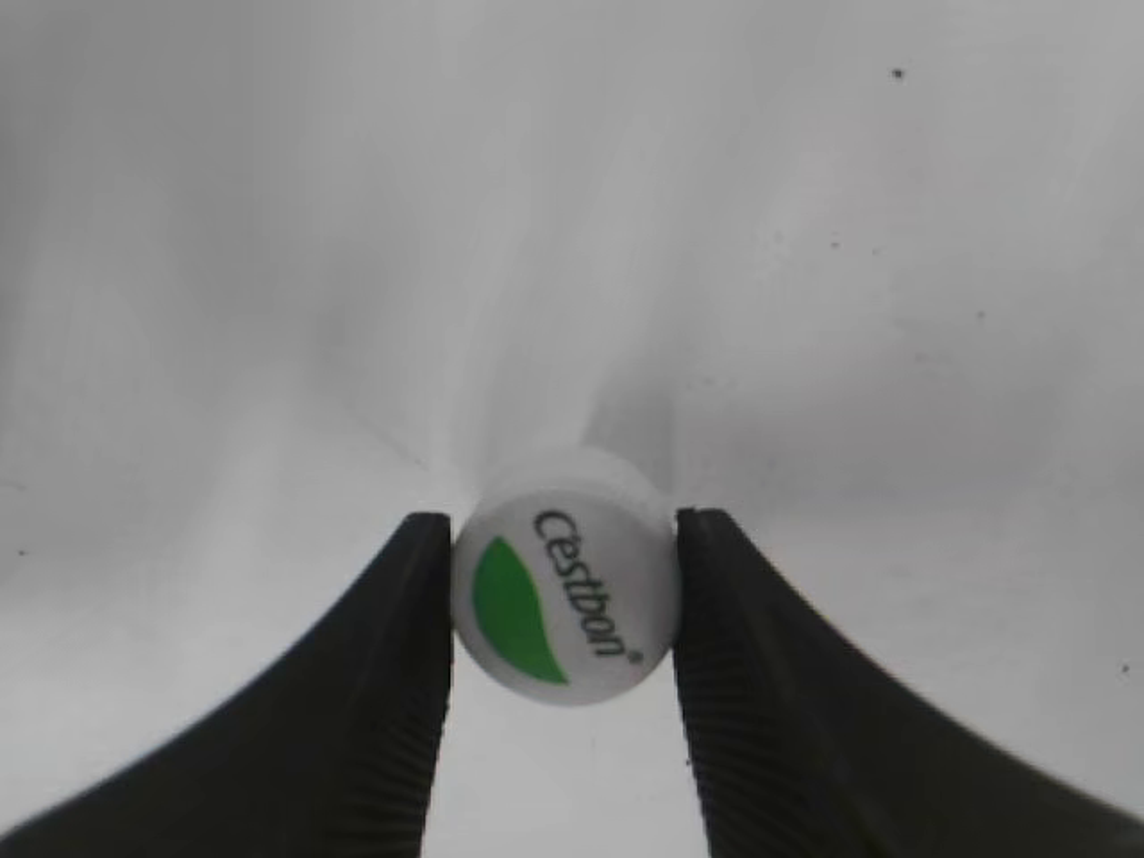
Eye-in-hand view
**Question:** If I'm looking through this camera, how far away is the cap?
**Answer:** It's 0.108 m away.

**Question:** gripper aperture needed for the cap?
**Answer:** Around 0.028 m, I'd say.

